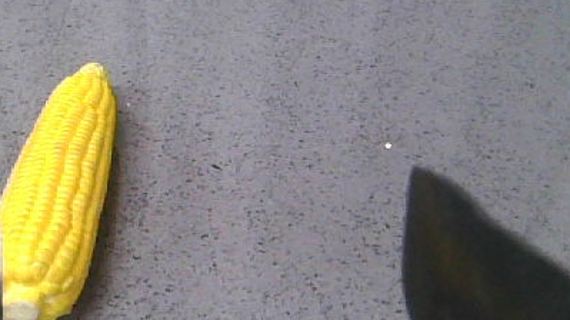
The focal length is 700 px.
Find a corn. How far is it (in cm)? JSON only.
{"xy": [52, 200], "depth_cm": 32.9}
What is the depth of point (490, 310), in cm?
8.8
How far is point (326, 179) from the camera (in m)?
0.405
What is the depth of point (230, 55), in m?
0.508
